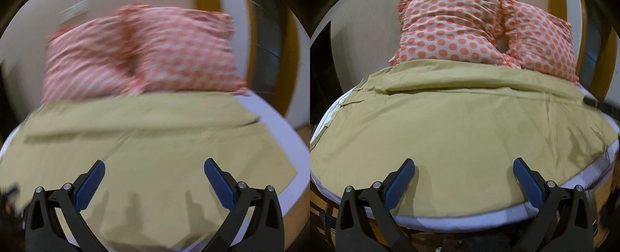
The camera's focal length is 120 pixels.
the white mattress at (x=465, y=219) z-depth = 8.1 cm
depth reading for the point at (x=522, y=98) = 21.4 cm
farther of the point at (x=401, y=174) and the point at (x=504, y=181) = the point at (x=504, y=181)
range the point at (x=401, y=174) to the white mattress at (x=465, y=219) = 6.6 cm
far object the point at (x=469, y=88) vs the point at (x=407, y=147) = the point at (x=469, y=88)
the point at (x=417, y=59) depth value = 33.4 cm
